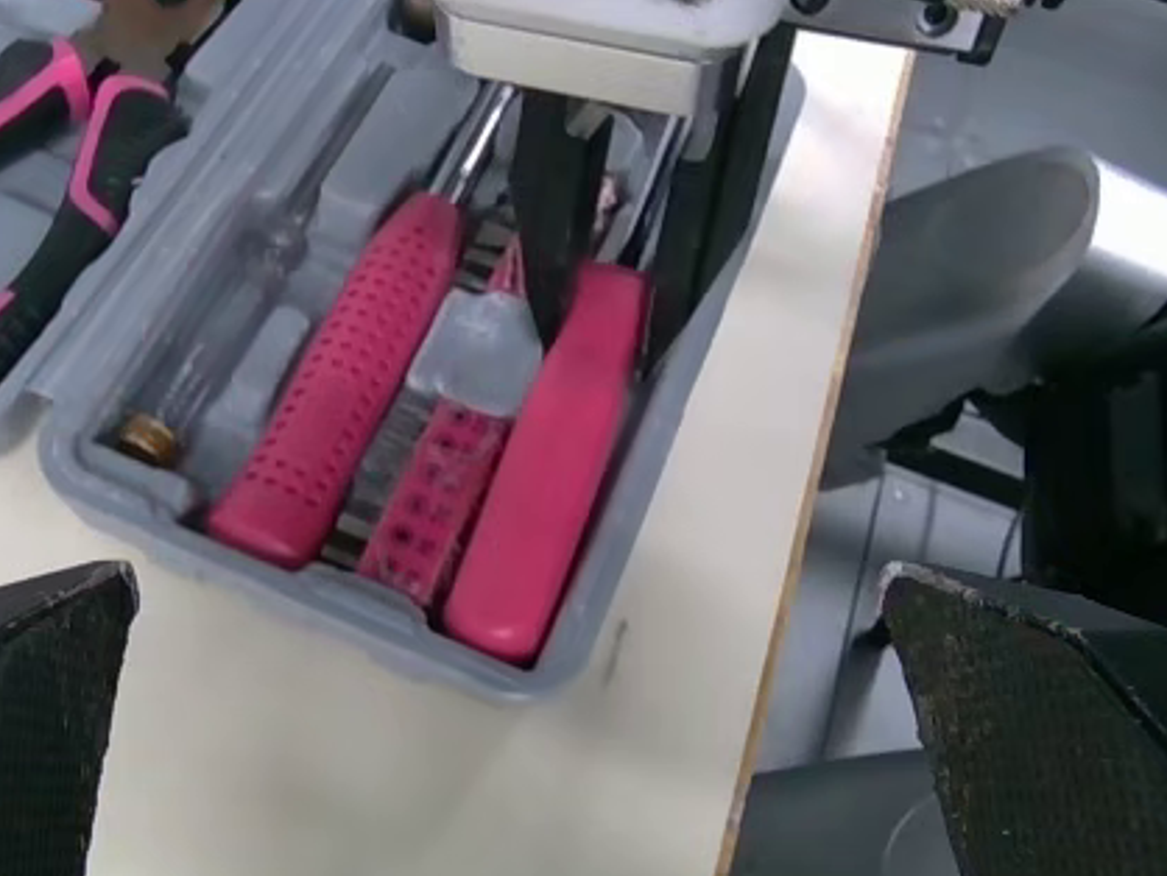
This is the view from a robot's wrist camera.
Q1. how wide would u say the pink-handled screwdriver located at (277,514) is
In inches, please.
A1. ~0.8 inches

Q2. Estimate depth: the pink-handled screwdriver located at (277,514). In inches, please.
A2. ~8.7 inches

